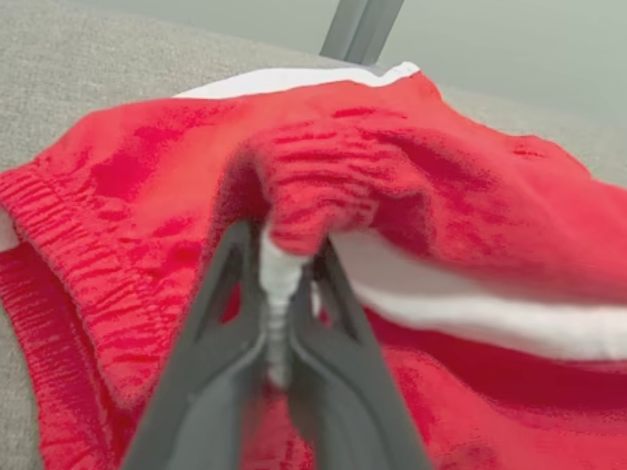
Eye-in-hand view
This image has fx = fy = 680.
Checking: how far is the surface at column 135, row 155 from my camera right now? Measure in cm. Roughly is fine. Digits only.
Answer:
21
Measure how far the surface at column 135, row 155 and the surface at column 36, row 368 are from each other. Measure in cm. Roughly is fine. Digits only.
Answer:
7
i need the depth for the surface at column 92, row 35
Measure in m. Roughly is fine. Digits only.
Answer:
0.34
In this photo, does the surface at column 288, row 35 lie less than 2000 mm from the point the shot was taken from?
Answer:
Yes
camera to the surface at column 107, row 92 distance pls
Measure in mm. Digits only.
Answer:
294
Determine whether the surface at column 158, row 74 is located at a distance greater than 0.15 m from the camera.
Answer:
Yes
